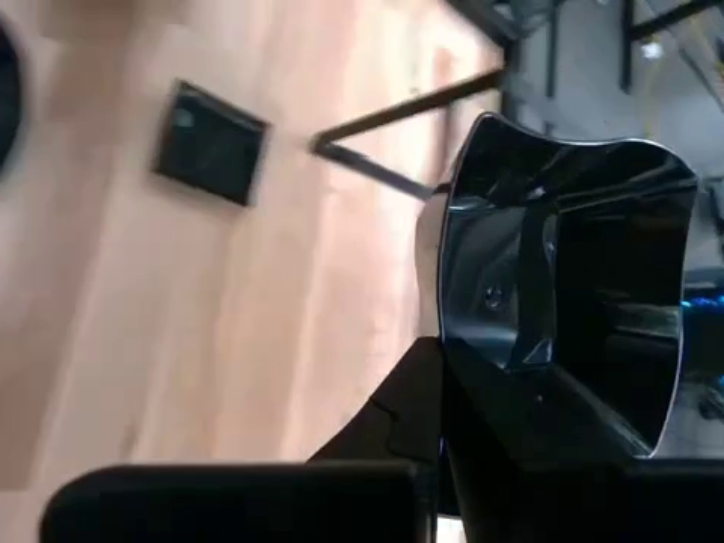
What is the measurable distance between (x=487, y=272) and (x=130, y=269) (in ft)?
0.723

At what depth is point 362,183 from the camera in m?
0.393

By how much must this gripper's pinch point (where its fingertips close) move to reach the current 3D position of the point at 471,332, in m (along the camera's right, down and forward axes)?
(0.013, -0.001, 0.031)

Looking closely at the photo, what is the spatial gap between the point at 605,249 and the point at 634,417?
0.050m

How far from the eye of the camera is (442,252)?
123mm

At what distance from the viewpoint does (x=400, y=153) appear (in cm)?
42.1

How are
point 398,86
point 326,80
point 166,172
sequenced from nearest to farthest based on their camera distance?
point 166,172 → point 326,80 → point 398,86

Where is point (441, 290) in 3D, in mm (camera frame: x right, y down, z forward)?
(20, 5, 120)

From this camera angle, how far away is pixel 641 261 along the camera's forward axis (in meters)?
0.140

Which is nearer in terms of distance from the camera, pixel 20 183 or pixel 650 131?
pixel 20 183

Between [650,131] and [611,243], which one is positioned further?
[650,131]

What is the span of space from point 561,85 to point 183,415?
255.4 cm

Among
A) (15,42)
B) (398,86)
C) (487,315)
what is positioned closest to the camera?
(487,315)

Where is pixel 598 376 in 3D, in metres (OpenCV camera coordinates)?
(0.073, 0.032, 0.145)

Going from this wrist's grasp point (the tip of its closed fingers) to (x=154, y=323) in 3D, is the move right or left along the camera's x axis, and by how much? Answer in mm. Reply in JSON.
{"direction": "left", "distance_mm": 137}

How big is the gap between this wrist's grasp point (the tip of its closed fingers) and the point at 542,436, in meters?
0.048

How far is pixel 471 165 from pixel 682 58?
414.0 cm

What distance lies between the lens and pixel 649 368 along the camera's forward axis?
0.449ft

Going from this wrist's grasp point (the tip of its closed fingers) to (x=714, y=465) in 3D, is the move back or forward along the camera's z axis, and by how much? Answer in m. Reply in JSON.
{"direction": "back", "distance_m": 0.074}

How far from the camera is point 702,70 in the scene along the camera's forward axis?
11.186ft

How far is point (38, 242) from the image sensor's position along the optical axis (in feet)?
0.857

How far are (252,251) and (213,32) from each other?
149 mm

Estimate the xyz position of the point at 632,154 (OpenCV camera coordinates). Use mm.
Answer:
(75, -32, 129)

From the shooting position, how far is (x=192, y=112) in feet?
1.003

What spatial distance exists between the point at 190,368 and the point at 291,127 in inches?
7.14

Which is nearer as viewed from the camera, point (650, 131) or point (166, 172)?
point (166, 172)

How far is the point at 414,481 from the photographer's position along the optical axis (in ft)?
0.112
